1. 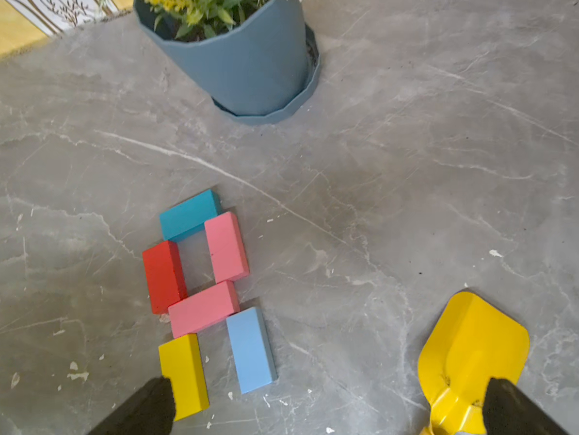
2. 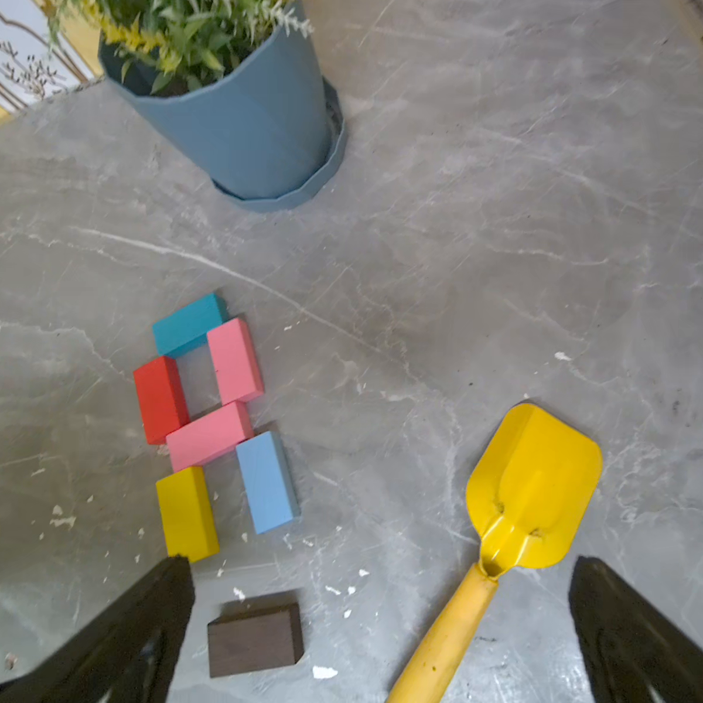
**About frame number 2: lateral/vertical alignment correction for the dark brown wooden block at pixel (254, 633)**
Translate 78 millimetres left and 181 millimetres down.

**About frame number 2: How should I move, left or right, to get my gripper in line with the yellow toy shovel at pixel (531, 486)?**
From what I can see, right.

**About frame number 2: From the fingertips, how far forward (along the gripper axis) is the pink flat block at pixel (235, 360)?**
About 212 millimetres.

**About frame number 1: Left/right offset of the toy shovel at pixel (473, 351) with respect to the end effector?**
Estimate: 113 millimetres right.

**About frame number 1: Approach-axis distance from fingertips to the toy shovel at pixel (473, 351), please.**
About 115 millimetres along the axis.

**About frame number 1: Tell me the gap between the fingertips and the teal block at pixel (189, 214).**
Estimated at 276 millimetres.

